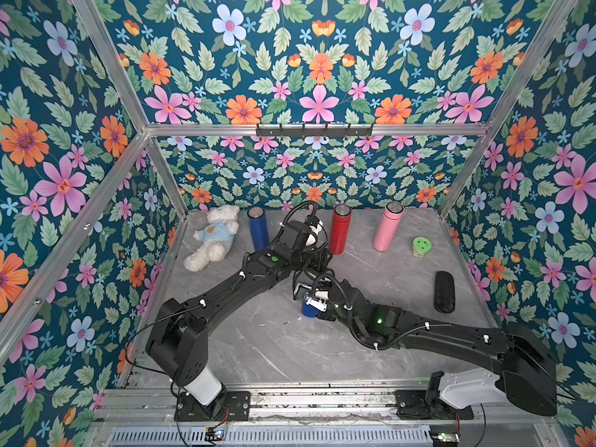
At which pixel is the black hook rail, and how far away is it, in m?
(280, 132), 0.936 m
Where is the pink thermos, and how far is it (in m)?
(393, 210), 0.933 m
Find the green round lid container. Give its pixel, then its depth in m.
(421, 246), 1.045 m
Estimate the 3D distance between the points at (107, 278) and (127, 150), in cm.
40.1
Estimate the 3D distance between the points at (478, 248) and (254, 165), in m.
0.93
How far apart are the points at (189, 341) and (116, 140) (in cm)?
73.0
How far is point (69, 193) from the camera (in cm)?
67.4
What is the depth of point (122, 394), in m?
0.78
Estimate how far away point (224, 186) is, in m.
1.16
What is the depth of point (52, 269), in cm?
58.2
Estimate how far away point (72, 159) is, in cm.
68.1
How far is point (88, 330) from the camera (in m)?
0.74
